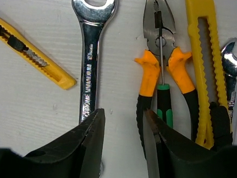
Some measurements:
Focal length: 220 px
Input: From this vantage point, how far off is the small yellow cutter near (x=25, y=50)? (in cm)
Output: Its depth is about 19 cm.
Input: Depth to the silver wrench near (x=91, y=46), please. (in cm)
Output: Looks like 18 cm.
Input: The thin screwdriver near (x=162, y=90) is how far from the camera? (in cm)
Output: The depth is 17 cm.
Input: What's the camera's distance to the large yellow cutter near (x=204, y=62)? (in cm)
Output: It's roughly 16 cm from the lens.
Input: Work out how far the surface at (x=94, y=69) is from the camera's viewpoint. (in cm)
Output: Close to 18 cm.
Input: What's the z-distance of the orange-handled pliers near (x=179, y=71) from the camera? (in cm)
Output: I'd estimate 17 cm.
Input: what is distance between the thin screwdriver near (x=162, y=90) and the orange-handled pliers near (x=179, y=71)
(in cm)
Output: Around 2 cm.
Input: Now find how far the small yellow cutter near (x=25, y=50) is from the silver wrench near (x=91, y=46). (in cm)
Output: Close to 6 cm.
